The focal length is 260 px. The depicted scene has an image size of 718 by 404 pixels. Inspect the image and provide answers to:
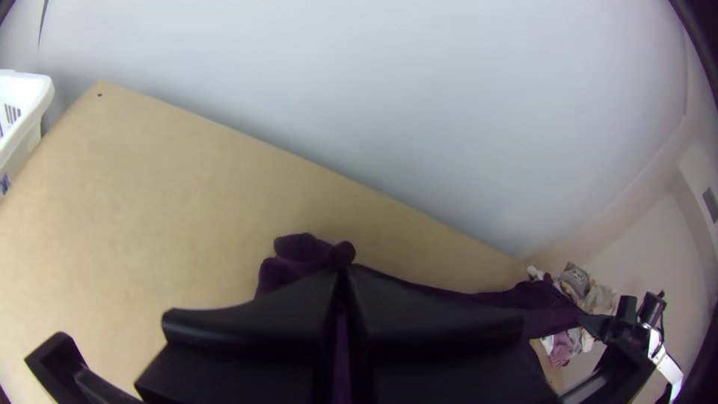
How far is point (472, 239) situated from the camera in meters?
0.489

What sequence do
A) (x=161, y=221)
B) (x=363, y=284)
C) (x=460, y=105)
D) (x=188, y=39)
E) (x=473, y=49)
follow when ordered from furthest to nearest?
(x=460, y=105), (x=473, y=49), (x=188, y=39), (x=161, y=221), (x=363, y=284)

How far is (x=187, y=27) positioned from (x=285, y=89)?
0.614 feet

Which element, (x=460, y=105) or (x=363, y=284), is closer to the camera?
(x=363, y=284)

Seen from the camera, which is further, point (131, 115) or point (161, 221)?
point (131, 115)

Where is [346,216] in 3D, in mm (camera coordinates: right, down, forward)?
(7, 11, 298)

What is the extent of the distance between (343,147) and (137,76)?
389 mm

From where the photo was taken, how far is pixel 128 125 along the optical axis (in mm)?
185

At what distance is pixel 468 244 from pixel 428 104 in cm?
27.7

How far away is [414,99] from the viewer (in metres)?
0.375

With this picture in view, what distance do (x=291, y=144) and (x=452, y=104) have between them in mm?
284

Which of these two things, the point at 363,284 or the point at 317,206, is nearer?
the point at 363,284

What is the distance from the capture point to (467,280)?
38.3cm

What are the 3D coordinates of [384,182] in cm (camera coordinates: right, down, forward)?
(8.6, -4.9, 50.5)

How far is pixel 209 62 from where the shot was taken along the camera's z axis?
0.988ft

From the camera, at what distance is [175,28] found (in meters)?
0.249

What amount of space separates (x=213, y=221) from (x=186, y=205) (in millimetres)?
27

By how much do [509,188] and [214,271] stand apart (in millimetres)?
640

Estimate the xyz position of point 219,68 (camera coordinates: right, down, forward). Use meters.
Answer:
(-0.179, -0.205, 0.311)

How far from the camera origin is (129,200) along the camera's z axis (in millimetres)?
156

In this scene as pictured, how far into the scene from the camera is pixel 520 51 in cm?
29.2

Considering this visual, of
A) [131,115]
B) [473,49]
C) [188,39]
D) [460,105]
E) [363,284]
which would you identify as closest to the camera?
[363,284]

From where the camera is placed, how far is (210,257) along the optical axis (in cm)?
17.8
